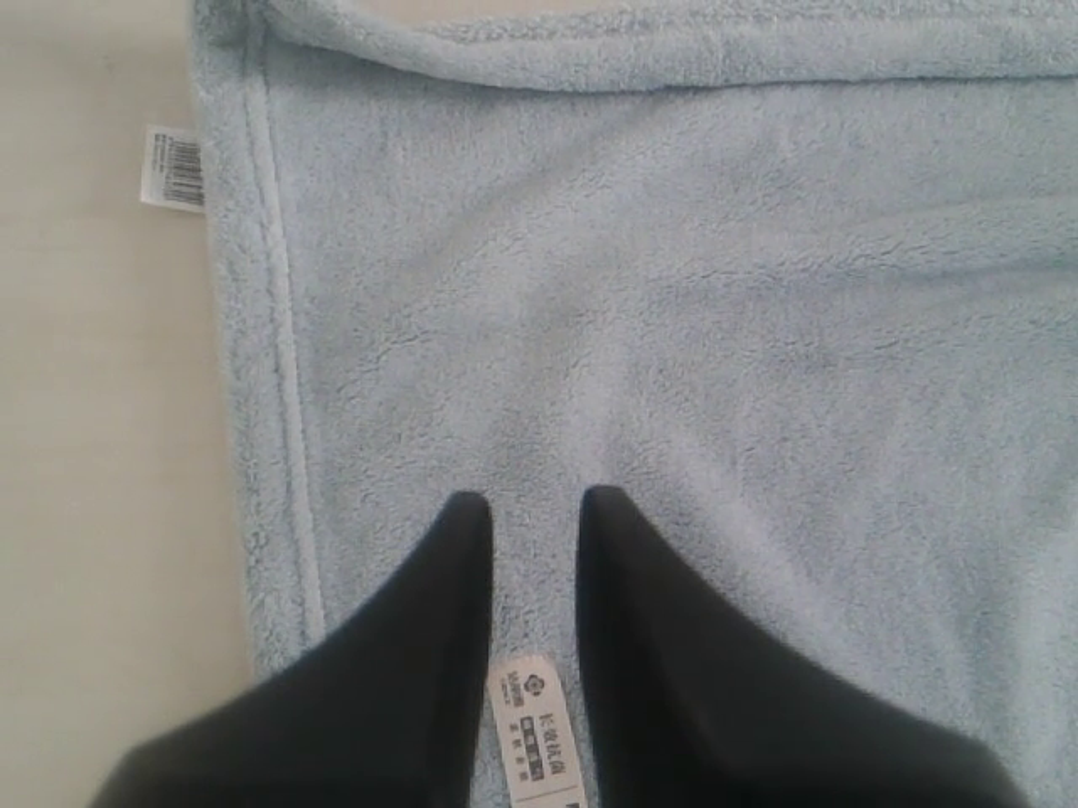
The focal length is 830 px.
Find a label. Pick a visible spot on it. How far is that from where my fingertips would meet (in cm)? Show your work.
Where the fingertips would meet: at (549, 588), depth ≈ 12.0 cm
Label: at (536, 741), depth ≈ 24.5 cm
Forward = object depth - fingertip depth = 24.5 - 12.0 = 12.5 cm
Right of the fingertips ≈ -0.2 cm
Down from the fingertips ≈ 7.8 cm
Total distance = √(forward² + right² + down²) = √(12.5² + (-0.2)² + 7.8²) = 14.7 cm
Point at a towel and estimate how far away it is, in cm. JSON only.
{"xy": [731, 260], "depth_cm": 28.6}
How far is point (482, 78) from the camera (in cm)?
29.2
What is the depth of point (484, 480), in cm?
26.3
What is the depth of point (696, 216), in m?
0.290
